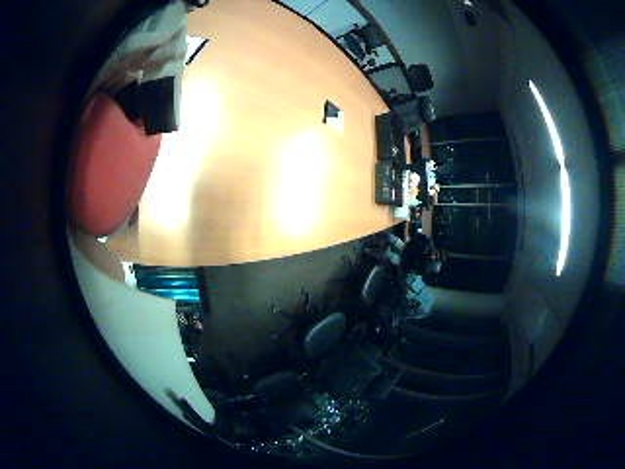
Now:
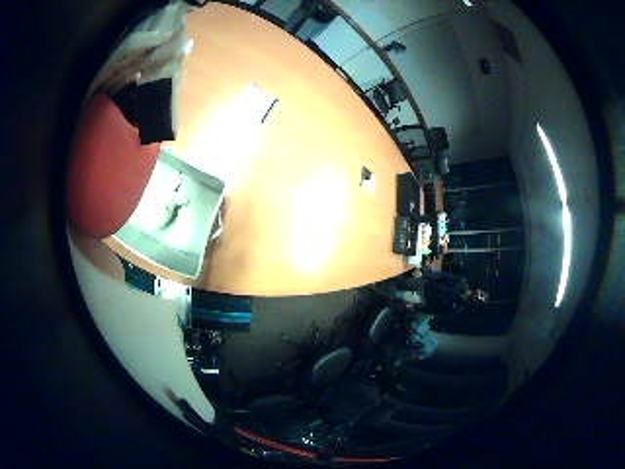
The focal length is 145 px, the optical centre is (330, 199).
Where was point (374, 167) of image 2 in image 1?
[341, 102]
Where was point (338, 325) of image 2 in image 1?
[330, 285]
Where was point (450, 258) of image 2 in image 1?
[440, 211]
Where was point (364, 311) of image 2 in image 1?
[354, 268]
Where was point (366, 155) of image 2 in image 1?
[331, 90]
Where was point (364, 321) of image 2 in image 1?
[355, 281]
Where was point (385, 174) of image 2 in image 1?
[356, 111]
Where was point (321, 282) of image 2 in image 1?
[279, 243]
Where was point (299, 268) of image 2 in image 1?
[243, 227]
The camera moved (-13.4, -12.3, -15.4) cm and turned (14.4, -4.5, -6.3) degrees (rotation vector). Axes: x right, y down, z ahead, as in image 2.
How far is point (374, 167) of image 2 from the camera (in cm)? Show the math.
Same point in image 1: (341, 102)
Lens distortion: too large to triangulate
Depth by eye ≈ 106.8 cm
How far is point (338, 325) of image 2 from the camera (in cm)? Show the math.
Same point in image 1: (330, 285)
Lens distortion: too large to triangulate
Depth by eye ≈ 161.7 cm
